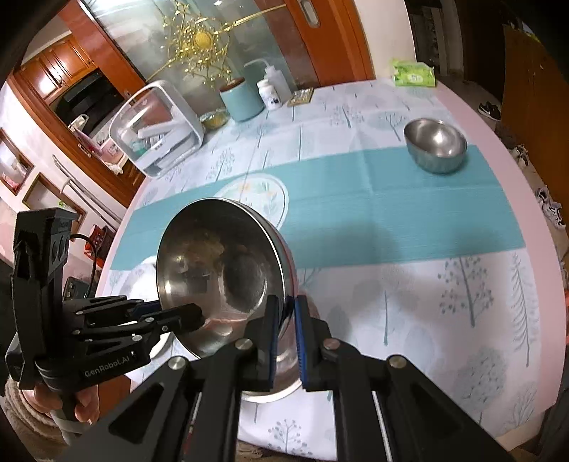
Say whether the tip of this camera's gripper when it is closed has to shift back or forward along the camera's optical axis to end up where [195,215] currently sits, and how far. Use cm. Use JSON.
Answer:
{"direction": "forward", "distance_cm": 3.2}

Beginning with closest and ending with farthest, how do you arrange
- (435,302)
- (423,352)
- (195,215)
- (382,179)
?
(195,215) < (423,352) < (435,302) < (382,179)

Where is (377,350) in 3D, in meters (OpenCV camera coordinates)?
(0.105, 0.121, 0.212)

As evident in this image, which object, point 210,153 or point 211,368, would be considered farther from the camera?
point 210,153

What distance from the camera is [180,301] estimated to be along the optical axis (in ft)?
0.573

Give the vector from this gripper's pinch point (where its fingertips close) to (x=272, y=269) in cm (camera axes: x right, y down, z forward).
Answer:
(-1.0, -1.8, 3.2)

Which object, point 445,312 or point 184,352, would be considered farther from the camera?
point 184,352

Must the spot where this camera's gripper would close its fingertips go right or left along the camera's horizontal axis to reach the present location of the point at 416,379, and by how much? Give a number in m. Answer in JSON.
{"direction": "right", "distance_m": 0.043}

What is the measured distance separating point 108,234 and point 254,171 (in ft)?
4.731

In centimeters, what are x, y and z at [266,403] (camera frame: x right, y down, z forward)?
(-2.5, 20.3, 22.3)

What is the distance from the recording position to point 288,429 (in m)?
0.196

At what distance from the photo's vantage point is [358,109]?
0.440 meters

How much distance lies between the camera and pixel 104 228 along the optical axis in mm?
1210

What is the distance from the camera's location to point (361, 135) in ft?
1.271

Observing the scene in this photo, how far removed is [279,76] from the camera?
529 mm

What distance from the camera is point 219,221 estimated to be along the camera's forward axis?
168mm

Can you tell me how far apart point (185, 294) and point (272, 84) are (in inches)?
24.94

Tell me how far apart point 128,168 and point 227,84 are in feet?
4.056

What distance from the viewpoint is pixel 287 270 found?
0.132 meters

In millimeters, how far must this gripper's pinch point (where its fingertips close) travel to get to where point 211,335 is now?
83

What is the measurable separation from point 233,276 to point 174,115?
629mm

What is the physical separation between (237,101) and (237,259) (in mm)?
591

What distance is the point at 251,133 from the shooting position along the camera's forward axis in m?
0.550

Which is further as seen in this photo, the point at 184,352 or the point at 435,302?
the point at 184,352

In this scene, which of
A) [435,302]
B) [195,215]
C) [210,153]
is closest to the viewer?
[195,215]

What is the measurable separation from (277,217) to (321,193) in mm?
84

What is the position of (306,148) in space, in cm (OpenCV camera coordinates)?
(4.4, -20.3, 42.5)
